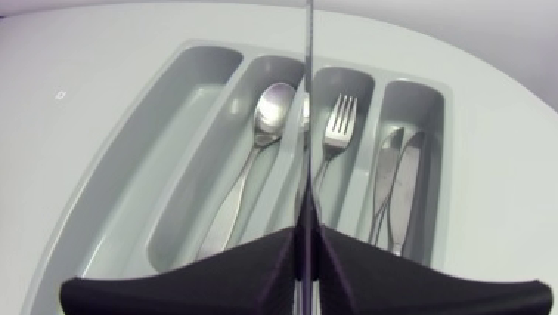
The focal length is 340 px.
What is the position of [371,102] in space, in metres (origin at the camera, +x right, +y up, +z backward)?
(0.078, 0.046, -0.273)

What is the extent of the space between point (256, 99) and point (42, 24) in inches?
25.70

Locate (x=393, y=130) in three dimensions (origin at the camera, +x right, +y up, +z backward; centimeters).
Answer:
(11.3, 2.6, -31.9)

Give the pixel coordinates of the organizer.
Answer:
(185, 150)

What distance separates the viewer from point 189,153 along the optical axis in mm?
258

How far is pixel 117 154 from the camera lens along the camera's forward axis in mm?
282

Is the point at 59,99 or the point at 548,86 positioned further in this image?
the point at 548,86

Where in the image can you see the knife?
(310, 59)

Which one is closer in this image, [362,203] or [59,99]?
[362,203]

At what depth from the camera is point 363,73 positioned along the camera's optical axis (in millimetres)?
296

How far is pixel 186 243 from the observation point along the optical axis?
264mm

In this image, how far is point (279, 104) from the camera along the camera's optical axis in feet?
1.069

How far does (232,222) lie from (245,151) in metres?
0.075

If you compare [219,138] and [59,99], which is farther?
[59,99]

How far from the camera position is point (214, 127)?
279 millimetres

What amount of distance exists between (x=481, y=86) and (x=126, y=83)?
1.521 ft

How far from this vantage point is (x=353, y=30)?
44.4 cm

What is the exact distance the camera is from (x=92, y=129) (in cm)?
36.2

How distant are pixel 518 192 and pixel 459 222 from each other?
0.262 ft
